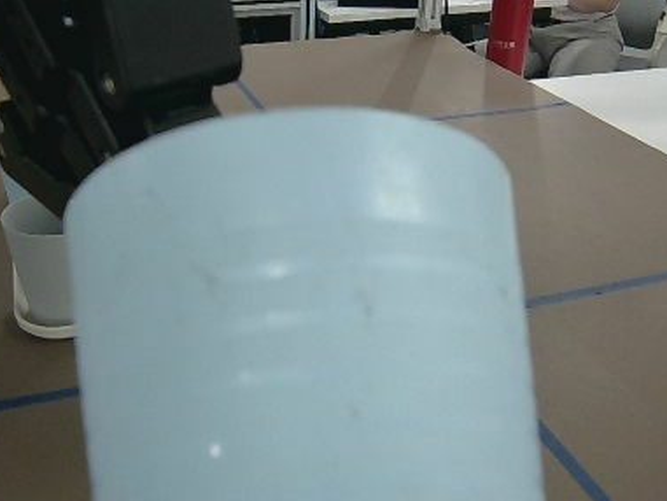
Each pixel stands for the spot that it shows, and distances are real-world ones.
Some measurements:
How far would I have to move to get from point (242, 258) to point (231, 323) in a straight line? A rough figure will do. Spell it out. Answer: One centimetre
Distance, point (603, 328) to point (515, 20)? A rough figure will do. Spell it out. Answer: Seventy-eight centimetres
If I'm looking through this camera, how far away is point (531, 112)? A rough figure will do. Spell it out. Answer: One hundred four centimetres
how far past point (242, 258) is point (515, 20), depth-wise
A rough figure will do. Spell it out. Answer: One hundred fifteen centimetres
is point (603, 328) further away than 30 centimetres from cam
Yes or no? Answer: Yes
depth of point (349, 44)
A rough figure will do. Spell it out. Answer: One hundred thirty-one centimetres
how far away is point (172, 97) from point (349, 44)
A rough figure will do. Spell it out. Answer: One hundred seventeen centimetres
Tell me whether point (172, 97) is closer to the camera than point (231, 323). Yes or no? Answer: No
